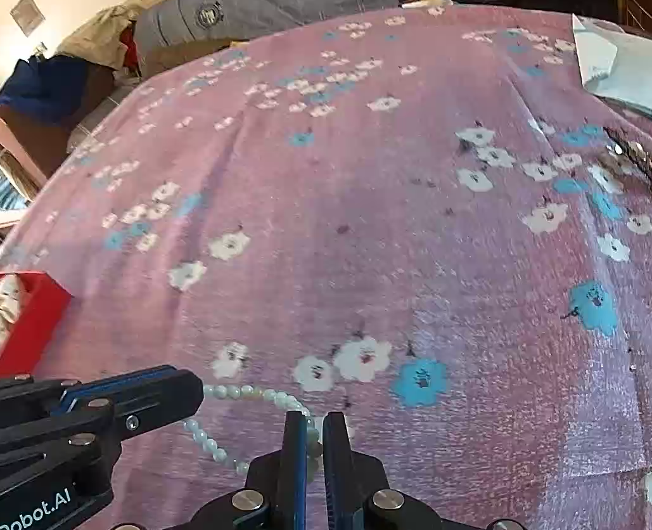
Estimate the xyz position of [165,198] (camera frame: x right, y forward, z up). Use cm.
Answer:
(-13.9, 31.9, 6.2)

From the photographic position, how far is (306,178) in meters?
0.270

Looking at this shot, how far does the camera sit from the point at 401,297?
0.186 metres

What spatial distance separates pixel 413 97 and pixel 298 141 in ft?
0.345

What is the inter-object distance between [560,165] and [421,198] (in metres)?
0.099

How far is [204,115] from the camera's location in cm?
41.3

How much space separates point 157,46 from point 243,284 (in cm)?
194.3

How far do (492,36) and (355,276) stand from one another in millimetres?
362

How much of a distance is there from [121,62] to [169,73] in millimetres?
1527

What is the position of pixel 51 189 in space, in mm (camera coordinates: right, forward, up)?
(-397, 461, 126)

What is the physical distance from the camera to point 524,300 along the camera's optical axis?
0.166 m

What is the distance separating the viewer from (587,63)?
27.6 cm

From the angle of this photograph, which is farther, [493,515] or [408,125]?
[408,125]

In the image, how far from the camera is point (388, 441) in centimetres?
14.4

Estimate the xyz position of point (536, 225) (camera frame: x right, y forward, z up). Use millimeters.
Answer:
(115, 191, 25)

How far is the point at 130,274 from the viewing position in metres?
0.265

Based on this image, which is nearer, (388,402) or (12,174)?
(388,402)

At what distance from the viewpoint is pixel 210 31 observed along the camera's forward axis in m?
1.475

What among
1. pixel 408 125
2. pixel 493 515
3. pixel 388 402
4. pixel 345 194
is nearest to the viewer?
pixel 493 515

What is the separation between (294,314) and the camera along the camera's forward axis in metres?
0.199

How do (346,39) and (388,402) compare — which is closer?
(388,402)

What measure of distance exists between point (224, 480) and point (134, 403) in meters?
0.064

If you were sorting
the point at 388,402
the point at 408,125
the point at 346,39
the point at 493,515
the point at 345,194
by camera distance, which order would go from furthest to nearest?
the point at 346,39, the point at 408,125, the point at 345,194, the point at 388,402, the point at 493,515
